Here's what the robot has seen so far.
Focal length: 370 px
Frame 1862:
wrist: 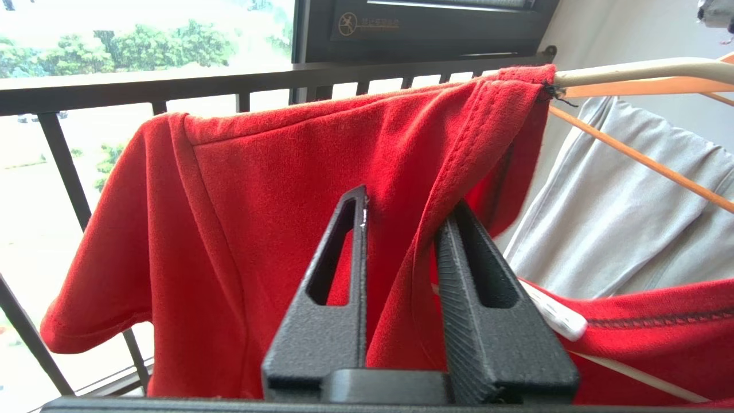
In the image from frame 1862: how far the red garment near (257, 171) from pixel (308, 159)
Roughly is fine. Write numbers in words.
Three centimetres.
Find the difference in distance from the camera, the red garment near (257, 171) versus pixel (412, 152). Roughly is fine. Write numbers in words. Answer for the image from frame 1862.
Three centimetres.
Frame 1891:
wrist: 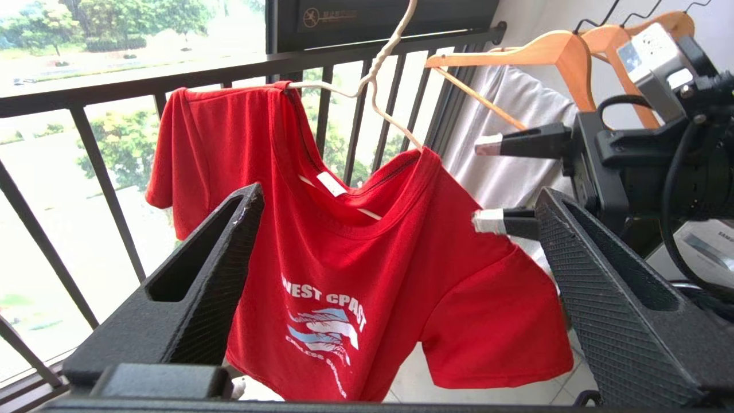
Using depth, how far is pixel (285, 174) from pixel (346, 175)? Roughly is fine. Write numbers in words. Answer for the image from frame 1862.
Three centimetres.
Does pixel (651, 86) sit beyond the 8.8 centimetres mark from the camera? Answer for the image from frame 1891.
Yes.
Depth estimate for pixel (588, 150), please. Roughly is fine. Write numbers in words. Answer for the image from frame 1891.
Twenty-six centimetres.
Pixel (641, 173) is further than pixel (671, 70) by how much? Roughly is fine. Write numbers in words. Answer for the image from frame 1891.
Four centimetres.
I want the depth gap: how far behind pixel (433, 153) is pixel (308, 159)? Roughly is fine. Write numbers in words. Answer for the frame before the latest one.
Three centimetres.
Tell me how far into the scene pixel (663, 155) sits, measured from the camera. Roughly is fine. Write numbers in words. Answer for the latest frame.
Twenty-three centimetres.
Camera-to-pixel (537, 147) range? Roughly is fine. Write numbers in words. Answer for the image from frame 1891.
Thirty centimetres.
